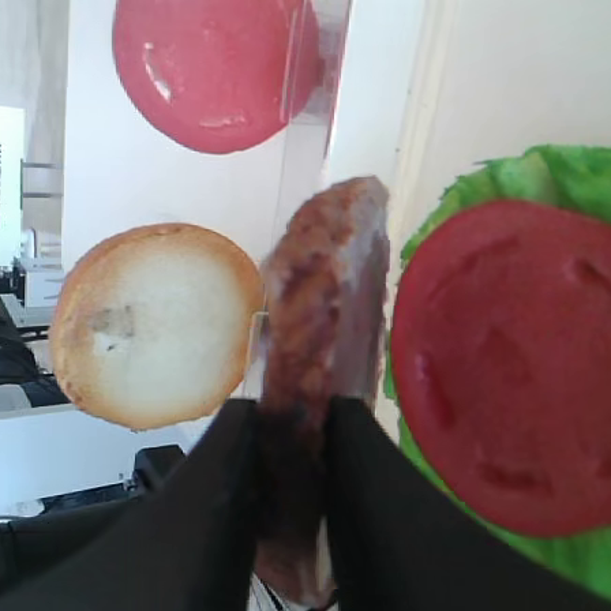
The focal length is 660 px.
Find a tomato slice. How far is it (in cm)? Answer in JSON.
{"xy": [542, 383], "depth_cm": 15.5}
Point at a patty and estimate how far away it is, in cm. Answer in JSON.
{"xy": [325, 299], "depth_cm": 10.9}
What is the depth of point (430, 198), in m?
0.226
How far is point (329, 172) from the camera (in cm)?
23.7
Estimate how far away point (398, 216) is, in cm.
23.9
